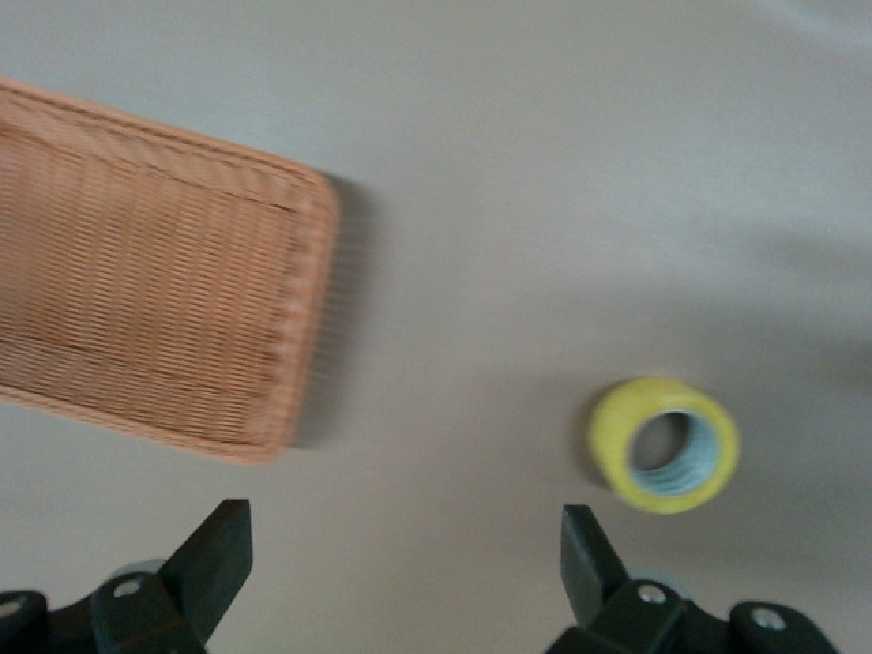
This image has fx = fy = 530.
> what correction lines the end effector up with the yellow woven tray located at (165, 251)? horizontal and vertical
A: 229 millimeters right, then 107 millimeters down B: 229 millimeters right, then 107 millimeters up C: 229 millimeters left, then 107 millimeters up D: 229 millimeters left, then 107 millimeters down
C
> Determine the axial distance between the fingertips and the tape located at (683, 484).
A: 2723 millimeters B: 293 millimeters C: 616 millimeters D: 1295 millimeters
B
> For this image, determine the depth of the yellow woven tray located at (165, 251).
A: 455 millimeters B: 315 millimeters
A
> Relative to the hand, does the tape located at (683, 484) fall on the left or right?
A: left B: right
B
